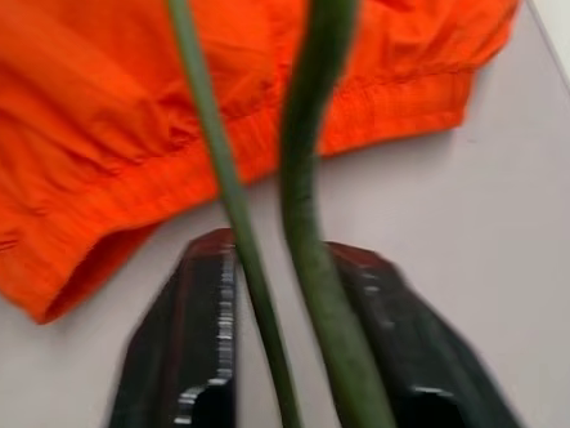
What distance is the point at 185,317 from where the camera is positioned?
0.065 metres

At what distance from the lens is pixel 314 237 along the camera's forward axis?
0.078m

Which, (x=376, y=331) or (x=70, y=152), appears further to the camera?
(x=70, y=152)

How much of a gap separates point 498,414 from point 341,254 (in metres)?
0.029

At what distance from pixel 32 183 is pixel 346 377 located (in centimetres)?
12.9

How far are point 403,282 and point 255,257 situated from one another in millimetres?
23

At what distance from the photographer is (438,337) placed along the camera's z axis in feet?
0.223

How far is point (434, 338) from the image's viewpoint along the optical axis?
6.7cm

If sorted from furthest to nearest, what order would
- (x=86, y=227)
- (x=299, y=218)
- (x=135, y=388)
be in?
1. (x=86, y=227)
2. (x=299, y=218)
3. (x=135, y=388)

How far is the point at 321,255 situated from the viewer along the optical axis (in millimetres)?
76

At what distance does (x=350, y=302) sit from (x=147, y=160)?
11.1 cm

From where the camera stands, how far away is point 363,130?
0.200 m

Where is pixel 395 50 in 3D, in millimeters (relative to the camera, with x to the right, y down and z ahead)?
(44, -65, 207)

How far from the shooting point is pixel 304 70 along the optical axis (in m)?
0.069

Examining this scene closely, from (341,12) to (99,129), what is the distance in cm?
11.1

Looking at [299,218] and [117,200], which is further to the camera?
[117,200]

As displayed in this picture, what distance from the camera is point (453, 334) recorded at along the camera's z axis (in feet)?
0.231

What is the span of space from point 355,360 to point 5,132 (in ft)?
0.464

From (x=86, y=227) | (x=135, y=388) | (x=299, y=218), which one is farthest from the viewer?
(x=86, y=227)

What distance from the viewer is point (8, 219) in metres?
0.150

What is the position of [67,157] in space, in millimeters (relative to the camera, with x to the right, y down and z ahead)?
(-69, -18, 158)

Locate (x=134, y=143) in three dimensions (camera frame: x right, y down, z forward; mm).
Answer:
(-48, -23, 161)

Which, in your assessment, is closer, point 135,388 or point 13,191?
point 135,388
